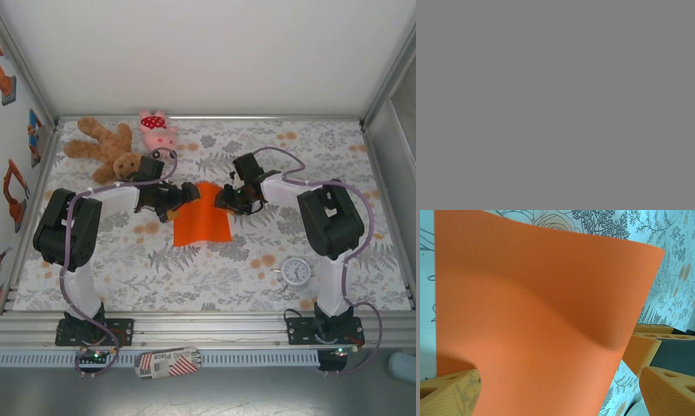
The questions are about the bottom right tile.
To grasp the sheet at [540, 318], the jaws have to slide left.
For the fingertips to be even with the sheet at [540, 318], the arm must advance 0.027 m.
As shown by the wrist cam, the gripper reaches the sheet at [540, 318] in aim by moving up.
